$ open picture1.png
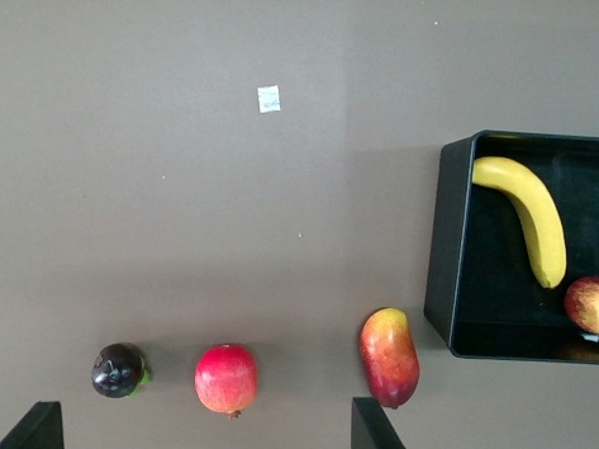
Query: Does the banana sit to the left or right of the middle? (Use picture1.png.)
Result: Right
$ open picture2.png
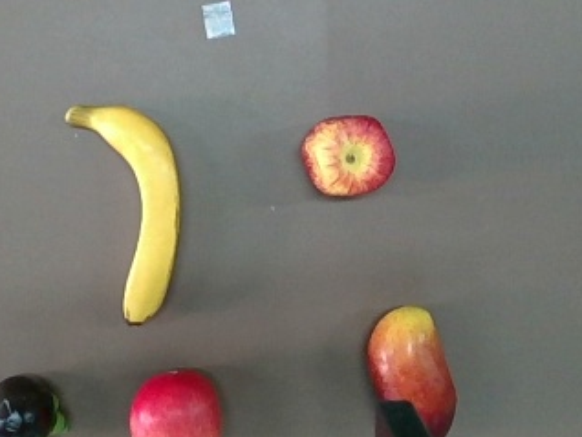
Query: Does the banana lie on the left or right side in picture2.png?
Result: Left
